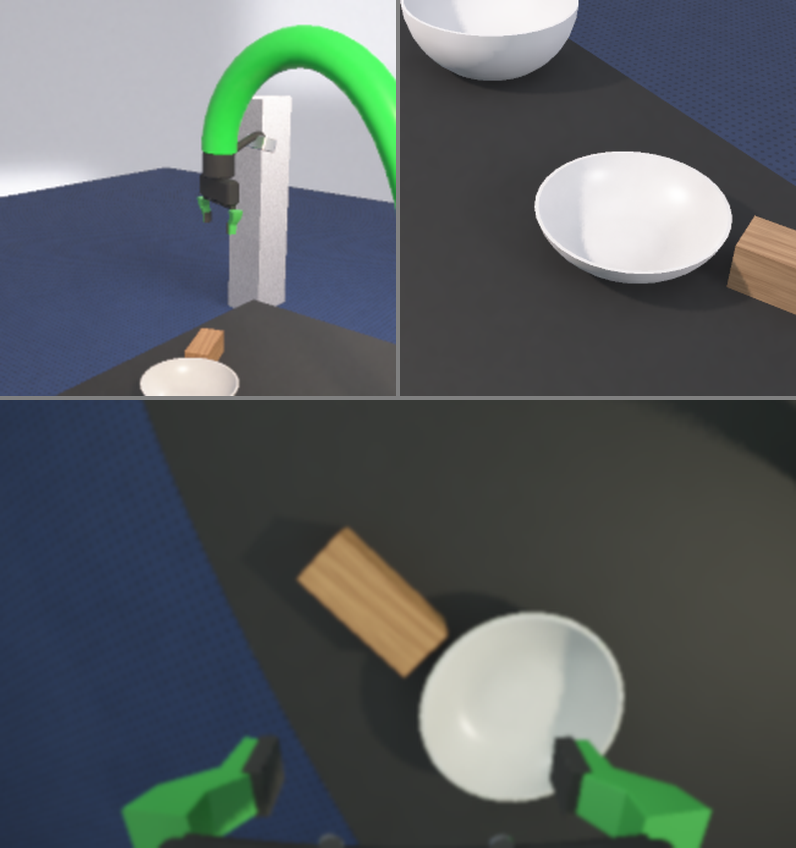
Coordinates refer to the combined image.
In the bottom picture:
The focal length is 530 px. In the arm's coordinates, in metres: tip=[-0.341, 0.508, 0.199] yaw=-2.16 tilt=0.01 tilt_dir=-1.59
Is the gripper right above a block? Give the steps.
Block: at (374, 601)
Going straight down, the gripper lands at: (413, 577)
Gap right in the image: about -0.027 m
Gap up in the image: about -0.008 m
Image right, in the arm's axes = (cos(yaw), sin(yaw)) = (cos(-2.16), sin(-2.16)) = (-0.556, -0.831)
Image up, in the arm's axes = (-sin(yaw), cos(yaw)) = (0.831, -0.556)
Move = gap right * image right + gap up * image up = -0.027 * (-0.556, -0.831) + (-0.008) * (0.831, -0.556) = (0.008, 0.027) m
Target = tip + move = (-0.341, 0.508) + (0.008, 0.027) = (-0.333, 0.535) m
Length of the move = sqrt(0.008^2 + 0.027^2) = 0.028 m
Lined up (within 0.02 m)? 0.028 >= 0.02, so no
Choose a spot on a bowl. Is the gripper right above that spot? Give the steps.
Bowl: at (518, 703)
Going straight down, the gripper lands at: (413, 577)
Gap right in the image: about 0.087 m
Gap up in the image: about -0.105 m
Image right, in the arm's axes = (cos(yaw), sin(yaw)) = (cos(-2.16), sin(-2.16)) = (-0.556, -0.831)
Image up, in the arm's axes = (-sin(yaw), cos(yaw)) = (0.831, -0.556)
Move = gap right * image right + gap up * image up = 0.087 * (-0.556, -0.831) + (-0.105) * (0.831, -0.556) = (-0.136, -0.014) m
Target = tip + move = (-0.341, 0.508) + (-0.136, -0.014) = (-0.477, 0.494) m
Length of the move = sqrt((-0.136)^2 + (-0.014)^2) = 0.137 m
Lined up (within 0.02 m)? 0.137 >= 0.02, so no
